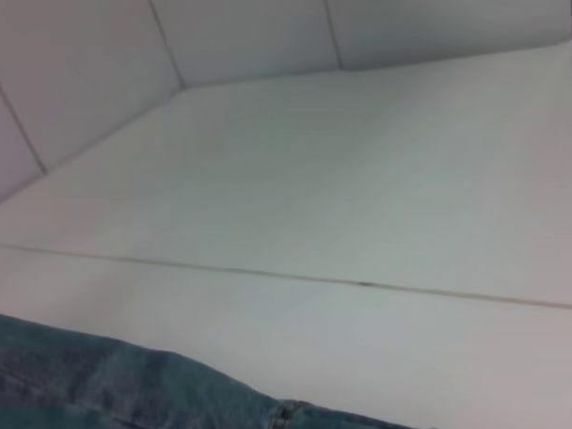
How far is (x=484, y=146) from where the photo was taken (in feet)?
2.061

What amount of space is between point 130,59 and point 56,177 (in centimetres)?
28.2

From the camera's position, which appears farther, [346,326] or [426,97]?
[426,97]

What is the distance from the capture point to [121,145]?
1010mm

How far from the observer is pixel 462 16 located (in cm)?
86.5

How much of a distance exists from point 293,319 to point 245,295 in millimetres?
65

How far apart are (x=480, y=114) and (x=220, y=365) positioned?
460 mm

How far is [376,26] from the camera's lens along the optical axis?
36.84 inches

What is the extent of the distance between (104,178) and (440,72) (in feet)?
1.773

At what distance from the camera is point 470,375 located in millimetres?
361

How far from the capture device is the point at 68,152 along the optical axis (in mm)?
1013

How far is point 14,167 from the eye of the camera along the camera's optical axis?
939 mm

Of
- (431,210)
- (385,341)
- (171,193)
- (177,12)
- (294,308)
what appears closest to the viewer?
(385,341)

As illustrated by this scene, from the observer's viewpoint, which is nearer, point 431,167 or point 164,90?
point 431,167

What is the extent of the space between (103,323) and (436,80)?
0.586 m

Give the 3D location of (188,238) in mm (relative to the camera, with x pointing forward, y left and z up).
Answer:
(636, 108, -27)

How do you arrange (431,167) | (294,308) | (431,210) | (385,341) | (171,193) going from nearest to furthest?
(385,341) → (294,308) → (431,210) → (431,167) → (171,193)

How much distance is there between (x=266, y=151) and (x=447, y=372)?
1.590 feet

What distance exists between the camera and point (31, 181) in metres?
0.966

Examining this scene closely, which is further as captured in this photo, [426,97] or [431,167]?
[426,97]

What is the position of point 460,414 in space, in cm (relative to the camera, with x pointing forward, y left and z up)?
(33.9, -10.3, -11.8)

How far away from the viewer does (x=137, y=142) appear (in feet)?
3.284

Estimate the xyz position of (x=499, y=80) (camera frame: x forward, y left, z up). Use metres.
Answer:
(0.781, -0.292, 0.184)
